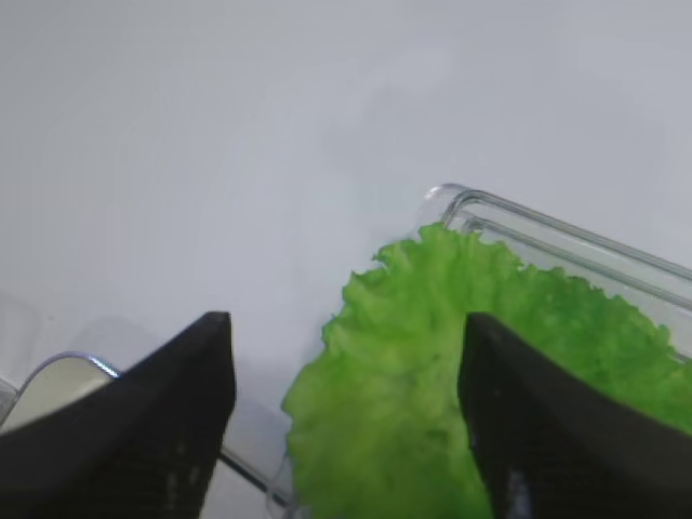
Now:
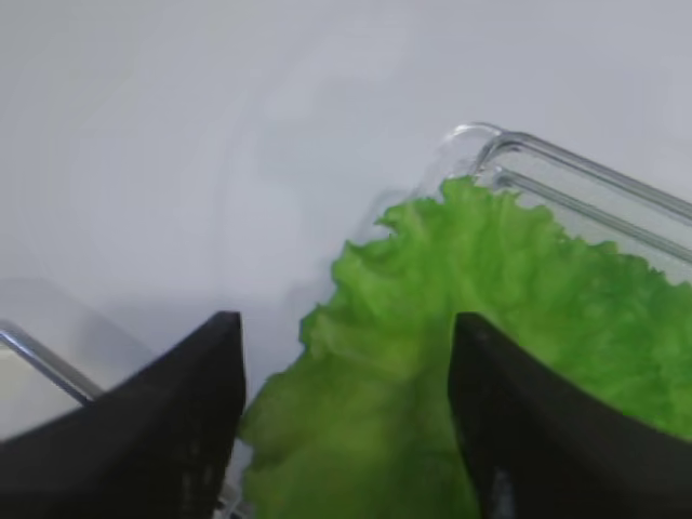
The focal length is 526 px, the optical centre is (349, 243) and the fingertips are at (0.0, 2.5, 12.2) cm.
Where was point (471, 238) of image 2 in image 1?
[445, 267]
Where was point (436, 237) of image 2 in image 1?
[418, 267]
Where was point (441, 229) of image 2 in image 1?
[421, 261]
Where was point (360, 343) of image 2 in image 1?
[364, 344]
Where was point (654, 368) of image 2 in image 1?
[595, 362]
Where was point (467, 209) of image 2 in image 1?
[441, 246]
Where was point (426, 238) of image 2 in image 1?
[410, 268]
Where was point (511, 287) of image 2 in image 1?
[480, 302]
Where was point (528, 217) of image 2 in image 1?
[490, 250]
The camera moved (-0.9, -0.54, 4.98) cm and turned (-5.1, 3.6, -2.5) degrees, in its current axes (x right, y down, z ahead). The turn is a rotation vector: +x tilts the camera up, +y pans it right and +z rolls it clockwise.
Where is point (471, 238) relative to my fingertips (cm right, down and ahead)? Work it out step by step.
Same point in image 1: (445, 267)
Lens distortion: small
Without the rotation = (445, 267) rotated by (5.1, -3.6, 2.5) degrees = (411, 224)
Shift in x = 411 - 471 = -60 px
Pixels from centre = 411 - 349 = 62 px
Depth = (focal length * move right - pixels from centre * move ahead) / shift = (526 * (-0.9) - 62 * 4.98) / (-60) = (-473.4 - 308.76) / (-60) = -782.16 / (-60) = 13.0 cm
Right of the camera = (x - centre x) * depth / focal length = (471 - 349) * 13.0 / 526 = 3.0 cm
Down from the camera = (y - centre y) * depth / focal length = (238 - 243) * 13.0 / 526 = -0.1 cm
Offset = (right, down, depth) - fingertips = (3.0, -0.1, 13.0) - (0.0, 2.5, 12.2) = (3.0, -2.6, 0.8) cm
Between the fingers? no
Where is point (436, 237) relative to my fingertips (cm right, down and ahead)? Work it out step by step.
Same point in image 1: (418, 267)
Lens distortion: small
Without the rotation = (418, 267) rotated by (5.1, -3.6, 2.5) degrees = (385, 222)
Shift in x = 385 - 436 = -51 px
Pixels from centre = 385 - 349 = 36 px
Depth = (focal length * move right - pixels from centre * move ahead) / shift = (526 * (-0.9) - 36 * 4.98) / (-51) = (-473.4 - 179.28) / (-51) = -652.68 / (-51) = 12.8 cm
Right of the camera = (x - centre x) * depth / focal length = (436 - 349) * 12.8 / 526 = 2.1 cm
Down from the camera = (y - centre y) * depth / focal length = (237 - 243) * 12.8 / 526 = -0.1 cm
Offset = (right, down, depth) - fingertips = (2.1, -0.1, 12.8) - (0.0, 2.5, 12.2) = (2.1, -2.6, 0.6) cm
Between the fingers? no
